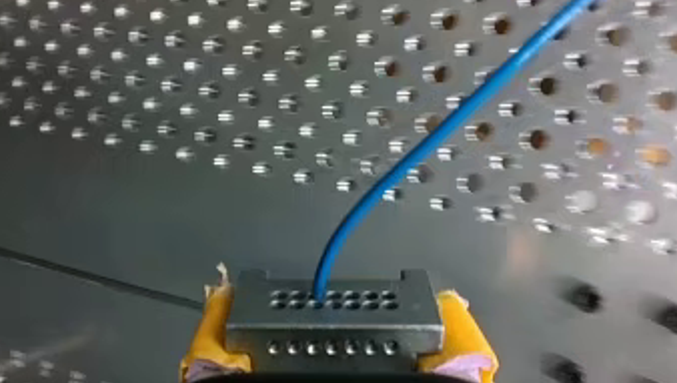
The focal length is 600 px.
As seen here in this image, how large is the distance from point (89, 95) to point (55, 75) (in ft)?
0.075

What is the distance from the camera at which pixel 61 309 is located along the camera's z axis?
30.7 cm

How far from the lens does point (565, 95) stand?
22.7cm

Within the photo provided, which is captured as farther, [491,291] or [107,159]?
[107,159]

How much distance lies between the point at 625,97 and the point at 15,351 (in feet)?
1.038

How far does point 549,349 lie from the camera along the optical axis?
0.231 m

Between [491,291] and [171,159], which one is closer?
[491,291]

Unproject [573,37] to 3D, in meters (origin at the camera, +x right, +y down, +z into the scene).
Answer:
(0.085, -0.056, 0.225)

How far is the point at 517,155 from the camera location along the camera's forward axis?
0.762 ft

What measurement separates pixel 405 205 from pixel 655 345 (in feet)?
0.343

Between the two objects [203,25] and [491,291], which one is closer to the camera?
[491,291]

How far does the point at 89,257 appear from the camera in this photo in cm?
29.9

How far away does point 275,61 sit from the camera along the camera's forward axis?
0.263 metres

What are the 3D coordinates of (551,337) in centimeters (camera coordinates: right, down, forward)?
(8.1, 5.6, 23.0)

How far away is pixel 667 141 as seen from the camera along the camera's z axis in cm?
21.6

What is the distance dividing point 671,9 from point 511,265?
10.5cm

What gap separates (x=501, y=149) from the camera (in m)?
0.234

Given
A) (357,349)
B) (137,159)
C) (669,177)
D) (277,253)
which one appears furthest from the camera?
(137,159)

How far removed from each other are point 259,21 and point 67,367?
7.90 inches

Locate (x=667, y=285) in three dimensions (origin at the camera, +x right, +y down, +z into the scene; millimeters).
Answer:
(118, 34, 217)

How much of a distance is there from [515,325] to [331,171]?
97 mm

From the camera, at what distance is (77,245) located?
30.1cm

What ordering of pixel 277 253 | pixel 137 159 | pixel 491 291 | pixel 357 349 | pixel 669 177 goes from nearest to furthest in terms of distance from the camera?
1. pixel 357 349
2. pixel 669 177
3. pixel 491 291
4. pixel 277 253
5. pixel 137 159
